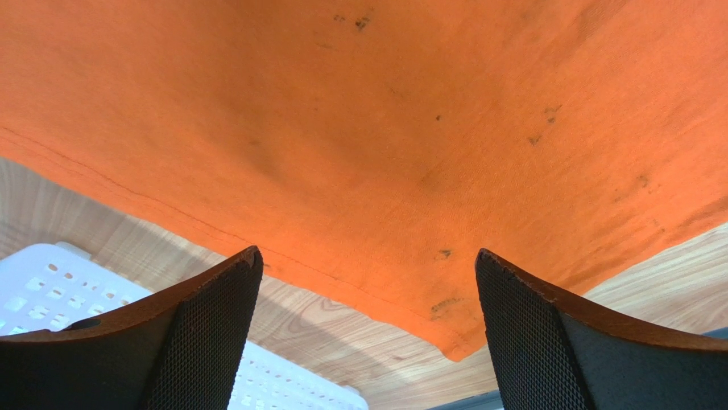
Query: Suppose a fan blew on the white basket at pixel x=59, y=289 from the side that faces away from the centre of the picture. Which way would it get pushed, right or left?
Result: Right
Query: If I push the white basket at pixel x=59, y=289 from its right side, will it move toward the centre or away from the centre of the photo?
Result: Away from the centre
